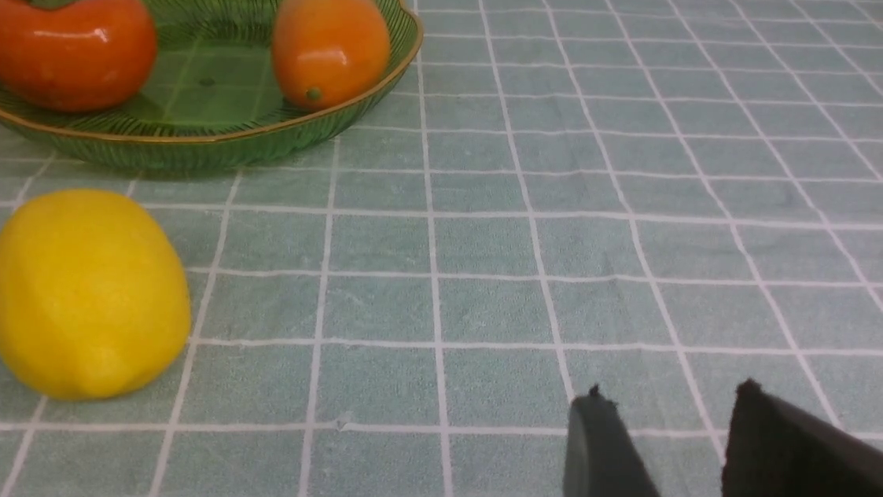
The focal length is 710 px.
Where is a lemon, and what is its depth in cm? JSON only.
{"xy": [84, 289], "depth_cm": 23.2}
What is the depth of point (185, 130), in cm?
40.1
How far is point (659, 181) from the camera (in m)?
0.373
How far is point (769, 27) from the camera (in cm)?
51.8
